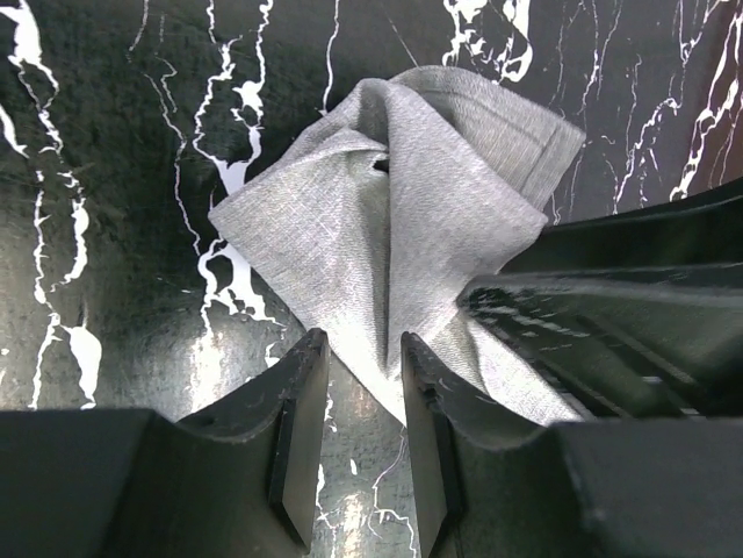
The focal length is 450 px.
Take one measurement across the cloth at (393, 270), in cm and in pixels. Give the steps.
Physical size ≈ 14.9 cm
Opposite edges: (390, 411), (399, 75)
Size in pixels = √((399 - 390)² + (411 - 75)²) = 336 px
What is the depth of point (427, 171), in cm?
16.0
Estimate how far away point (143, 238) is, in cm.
15.7
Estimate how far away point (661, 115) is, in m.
0.289
